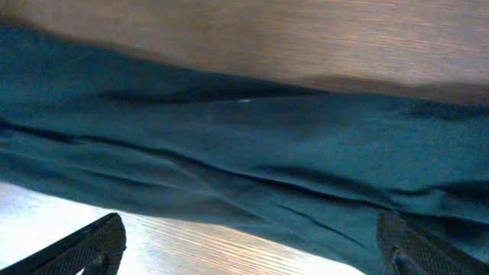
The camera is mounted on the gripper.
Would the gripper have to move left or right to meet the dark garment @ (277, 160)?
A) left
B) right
B

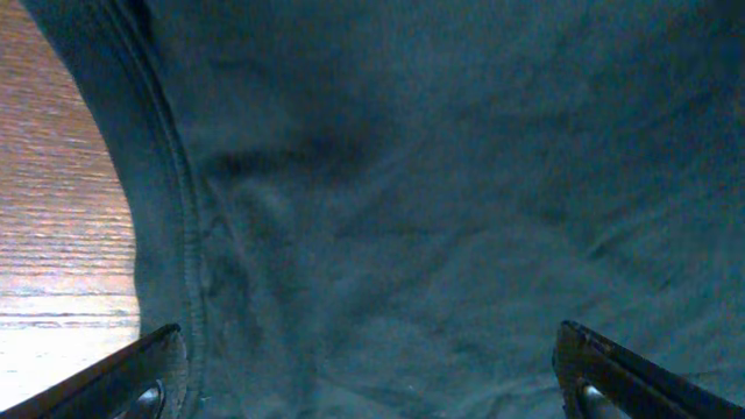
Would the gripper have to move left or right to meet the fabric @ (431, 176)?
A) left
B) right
B

